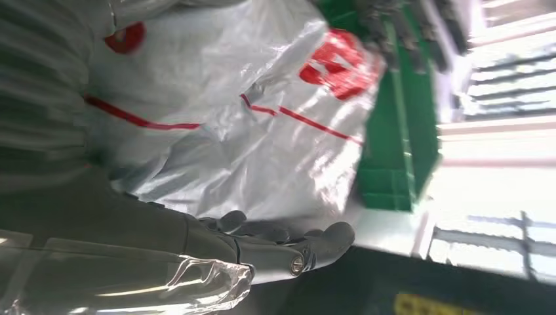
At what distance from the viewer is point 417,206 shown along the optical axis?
462mm

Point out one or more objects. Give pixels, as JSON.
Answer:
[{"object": "package", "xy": [248, 131]}]
